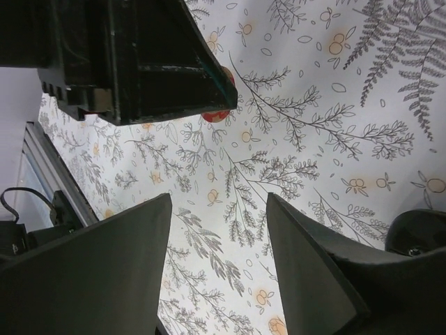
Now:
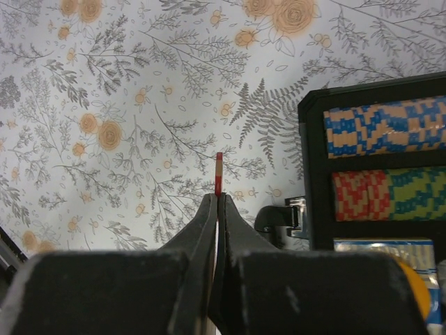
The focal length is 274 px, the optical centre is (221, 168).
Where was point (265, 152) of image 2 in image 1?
[413, 111]
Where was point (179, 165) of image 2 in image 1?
[262, 138]
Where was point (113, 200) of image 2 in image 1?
[182, 183]
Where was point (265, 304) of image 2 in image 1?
on the gripper
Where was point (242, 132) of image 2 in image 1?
[367, 79]
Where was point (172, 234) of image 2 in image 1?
[252, 233]
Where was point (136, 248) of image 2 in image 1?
[210, 245]
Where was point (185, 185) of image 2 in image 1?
[270, 167]
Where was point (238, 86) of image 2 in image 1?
out of view
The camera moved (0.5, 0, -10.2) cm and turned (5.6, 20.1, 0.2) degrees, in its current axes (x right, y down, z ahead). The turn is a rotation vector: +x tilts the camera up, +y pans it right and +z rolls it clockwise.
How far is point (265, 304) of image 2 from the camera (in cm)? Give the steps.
Same point in image 1: it moves with the camera, so can't triangulate
Depth ≈ 3.1 cm
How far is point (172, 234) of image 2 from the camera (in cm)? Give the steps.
Same point in image 1: (252, 233)
Lens distortion: small
Without the rotation = (252, 233) rotated by (-5.6, -20.1, -0.2) degrees = (154, 264)
Disparity in y = 264 - 234 = 30 px
Pixels from centre = 264 - 168 = 96 px
Depth = (focal length × move down - pixels from centre × move ahead) / disparity = (274 × 0 - 96 × (-10.2)) / 30 = (0 - (-979.2)) / 30 = 979.2 / 30 = 32.6 cm
